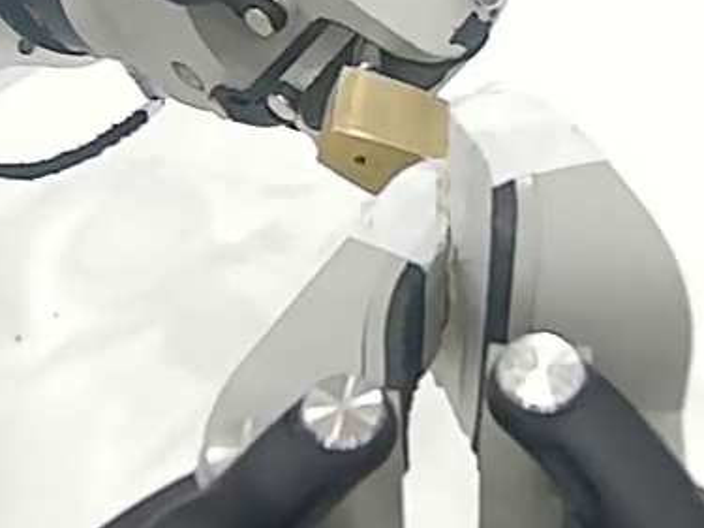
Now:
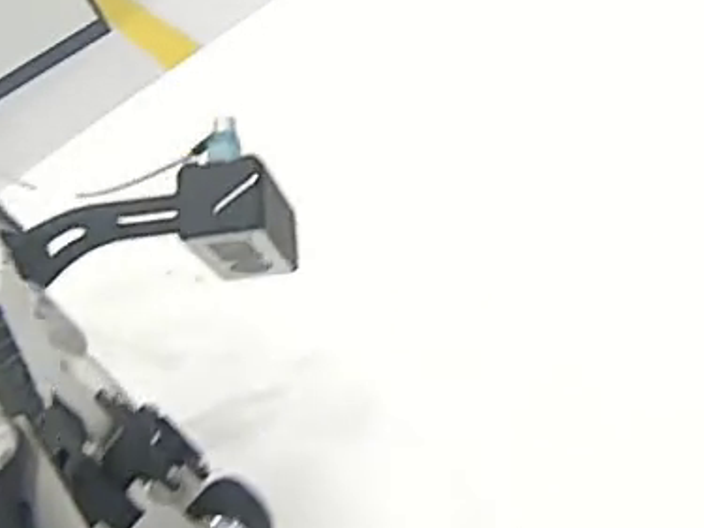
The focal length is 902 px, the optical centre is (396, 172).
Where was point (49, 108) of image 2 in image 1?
out of view
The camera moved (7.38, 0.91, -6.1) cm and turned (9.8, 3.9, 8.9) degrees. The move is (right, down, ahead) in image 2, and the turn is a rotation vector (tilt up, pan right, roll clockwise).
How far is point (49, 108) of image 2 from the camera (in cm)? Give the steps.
Same point in image 1: out of view, so can't triangulate
Depth ≈ 247.7 cm
